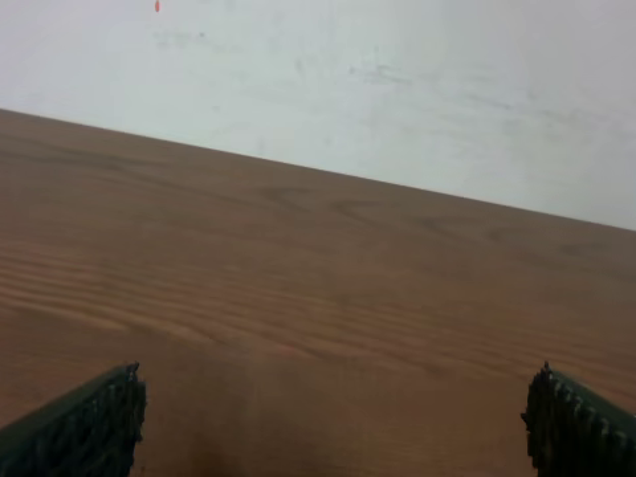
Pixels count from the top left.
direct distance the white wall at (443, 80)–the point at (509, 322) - 0.32 m
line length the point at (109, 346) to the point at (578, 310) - 0.44 m
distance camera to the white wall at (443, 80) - 0.55 m
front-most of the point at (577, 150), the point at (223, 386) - the point at (223, 386)
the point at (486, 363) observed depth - 0.35 m
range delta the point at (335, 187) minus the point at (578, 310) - 0.14 m
